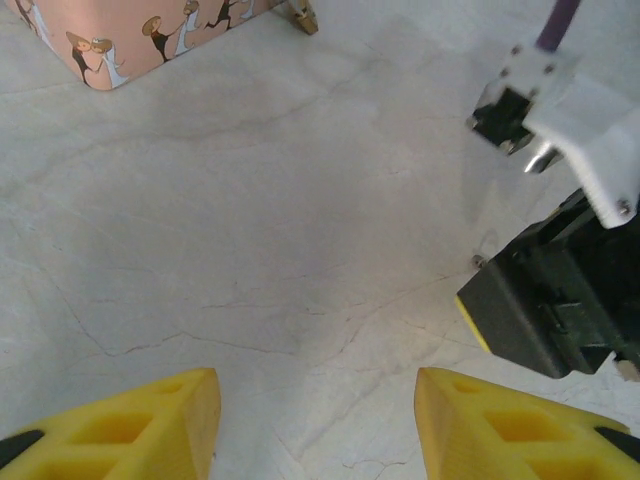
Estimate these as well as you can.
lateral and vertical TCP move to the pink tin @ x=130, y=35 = Left by 10.0 cm, up by 8.0 cm
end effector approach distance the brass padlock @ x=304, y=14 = 25.0 cm
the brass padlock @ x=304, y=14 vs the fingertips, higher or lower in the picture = Higher
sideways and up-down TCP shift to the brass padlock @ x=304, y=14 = Left by 0.7 cm, up by 9.6 cm
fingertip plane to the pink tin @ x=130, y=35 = 17.1 cm
